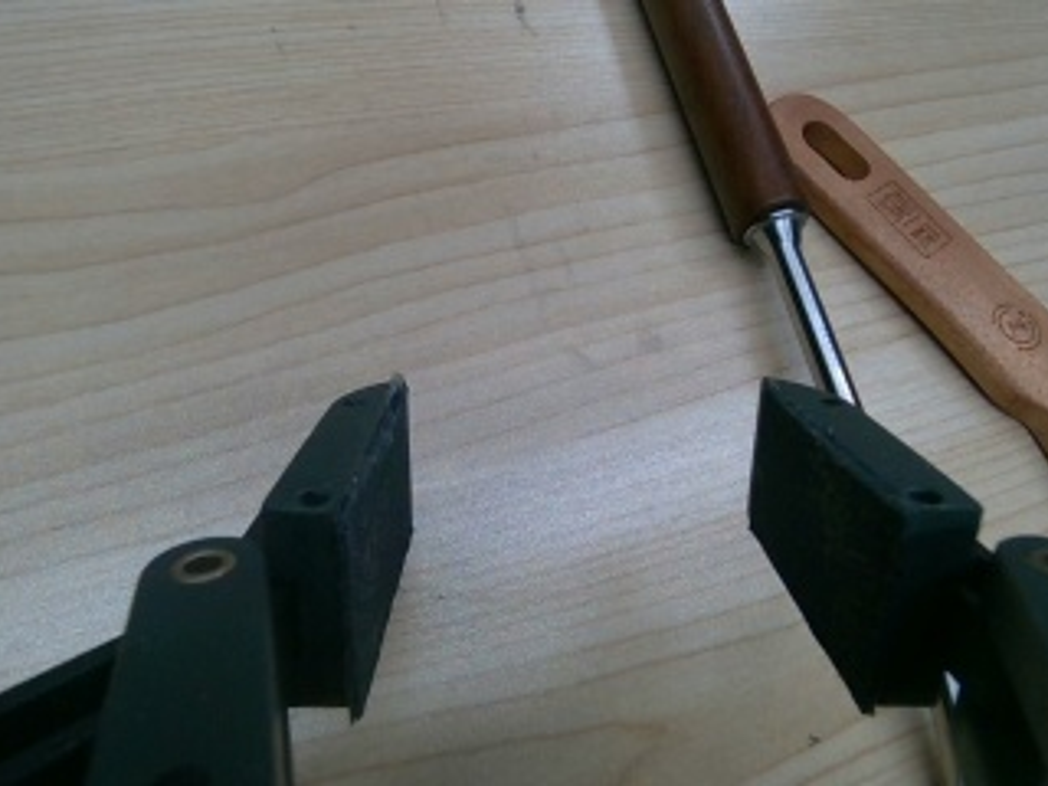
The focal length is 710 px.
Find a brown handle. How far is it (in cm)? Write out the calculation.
Position in the image: (745, 158)
Edges: (690, 122), (760, 95)
Apparent size = sqrt((760 - 690)^2 + (122 - 95)^2) = 75 px
True size ≈ 1.7 cm
Distance = focal length * true size / apparent size = 710 * 1.7 / 75 = 16.1 cm
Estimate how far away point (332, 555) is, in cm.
6.9
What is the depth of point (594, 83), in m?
0.182
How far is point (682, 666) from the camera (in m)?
0.127
